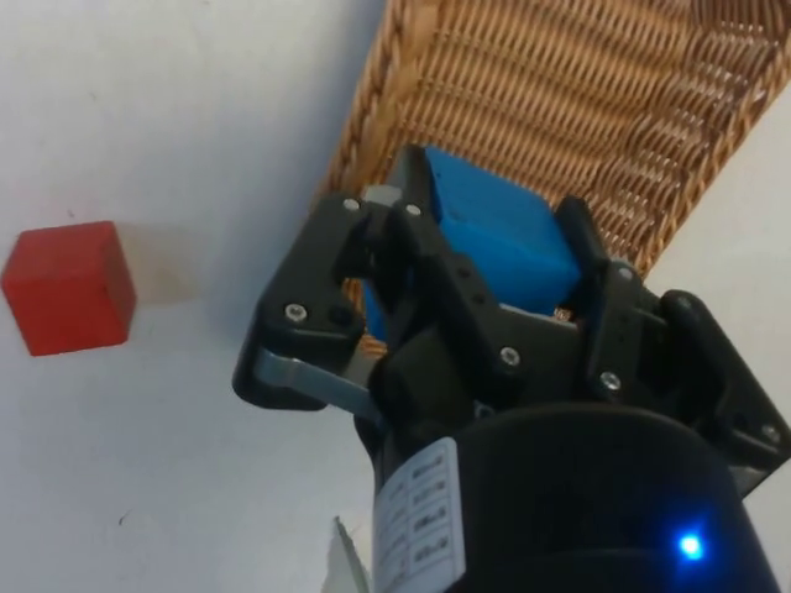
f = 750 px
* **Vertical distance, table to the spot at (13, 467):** 0 centimetres
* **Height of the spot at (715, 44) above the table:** 3 centimetres
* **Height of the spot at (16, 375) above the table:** 0 centimetres
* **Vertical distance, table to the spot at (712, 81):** 4 centimetres
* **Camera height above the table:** 39 centimetres
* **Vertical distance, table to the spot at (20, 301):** 5 centimetres
